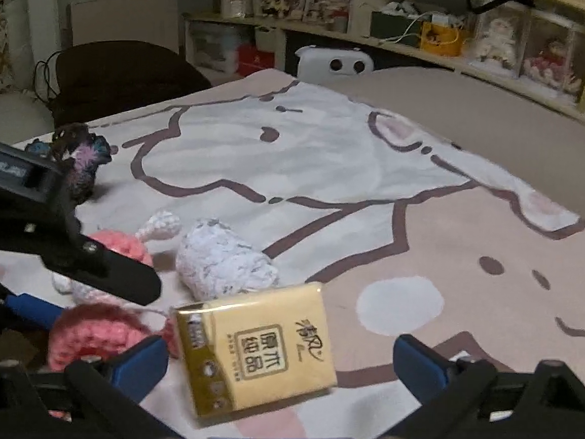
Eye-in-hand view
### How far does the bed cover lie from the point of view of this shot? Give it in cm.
35.9 cm.

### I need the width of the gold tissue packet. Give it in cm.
6.9 cm.

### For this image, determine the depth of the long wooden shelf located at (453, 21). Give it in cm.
84.5 cm.

